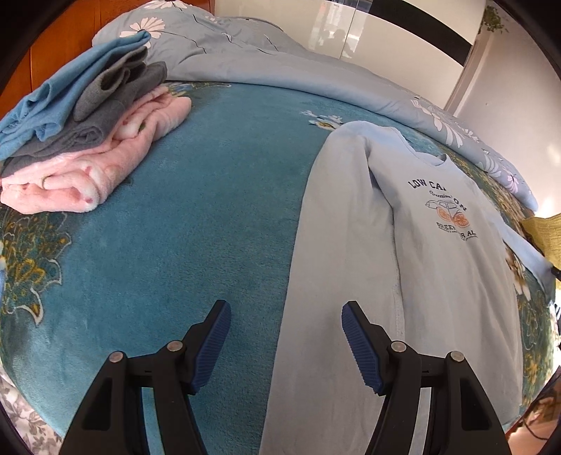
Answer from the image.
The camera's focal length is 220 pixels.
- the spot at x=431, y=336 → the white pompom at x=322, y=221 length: Not in this picture.
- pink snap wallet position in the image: Not in the image.
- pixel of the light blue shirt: x=448, y=280
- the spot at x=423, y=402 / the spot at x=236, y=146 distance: 32 centimetres.
